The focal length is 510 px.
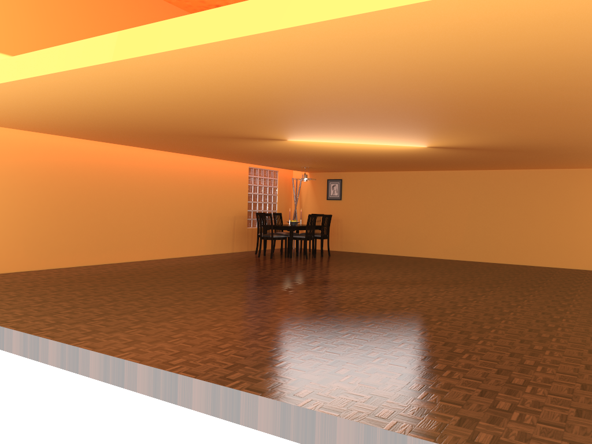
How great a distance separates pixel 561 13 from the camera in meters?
2.08

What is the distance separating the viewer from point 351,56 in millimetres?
2748

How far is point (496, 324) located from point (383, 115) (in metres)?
1.97

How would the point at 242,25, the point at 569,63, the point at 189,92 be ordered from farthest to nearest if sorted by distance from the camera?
the point at 189,92
the point at 569,63
the point at 242,25

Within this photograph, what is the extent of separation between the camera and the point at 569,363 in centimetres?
312

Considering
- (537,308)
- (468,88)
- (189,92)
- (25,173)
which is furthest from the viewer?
(25,173)

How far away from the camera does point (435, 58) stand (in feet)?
8.98

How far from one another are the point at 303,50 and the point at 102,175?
18.2 ft

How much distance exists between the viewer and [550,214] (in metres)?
8.97

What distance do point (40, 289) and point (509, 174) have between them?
25.7ft

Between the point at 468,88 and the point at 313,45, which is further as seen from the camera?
the point at 468,88

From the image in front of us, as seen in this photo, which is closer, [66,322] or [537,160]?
[66,322]

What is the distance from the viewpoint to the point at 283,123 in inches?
195

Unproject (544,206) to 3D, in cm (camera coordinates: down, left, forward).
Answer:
(-27, -436, 901)

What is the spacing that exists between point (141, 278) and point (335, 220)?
19.0 feet

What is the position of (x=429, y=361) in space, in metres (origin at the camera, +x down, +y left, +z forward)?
(0.84, -0.81, 3.08)

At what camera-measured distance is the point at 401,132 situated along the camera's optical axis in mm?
5326

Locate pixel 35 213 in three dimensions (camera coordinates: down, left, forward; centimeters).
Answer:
(-11, 335, 659)

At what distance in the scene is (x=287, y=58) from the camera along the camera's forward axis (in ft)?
9.23

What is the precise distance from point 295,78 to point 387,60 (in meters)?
0.66

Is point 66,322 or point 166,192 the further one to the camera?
point 166,192

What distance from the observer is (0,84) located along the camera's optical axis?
3.63 m

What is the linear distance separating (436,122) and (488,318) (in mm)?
1795
